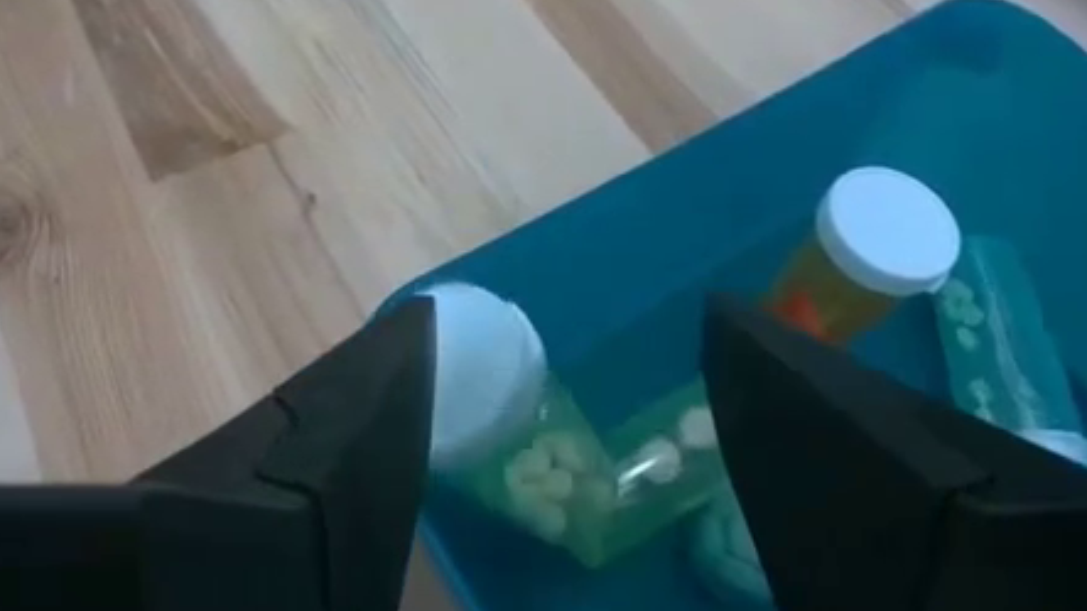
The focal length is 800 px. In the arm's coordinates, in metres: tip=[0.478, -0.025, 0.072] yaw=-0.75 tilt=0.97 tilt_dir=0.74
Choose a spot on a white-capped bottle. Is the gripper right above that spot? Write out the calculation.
White-capped bottle: pixel (487, 371)
Spot straight below the gripper: (563, 356)
Gap right in the image ~ -0.011 m
Gap up in the image ~ -0.002 m
Image right, in the arm's axes = (cos(yaw), sin(yaw)) = (cos(-0.75), sin(-0.75)) = (0.732, -0.682)
Image up, in the arm's axes = (-sin(yaw), cos(yaw)) = (0.682, 0.732)
Move = gap right * image right + gap up * image up = -0.011 * (0.732, -0.682) + (-0.002) * (0.682, 0.732) = (-0.009, 0.006) m
New position = tip + move = (0.478, -0.025) + (-0.009, 0.006) = (0.469, -0.019) m
Distance to move = sqrt((-0.009)**2 + 0.006**2) = 0.011 m
Lined up (within 0.02 m)? 0.011 < 0.02, so yes
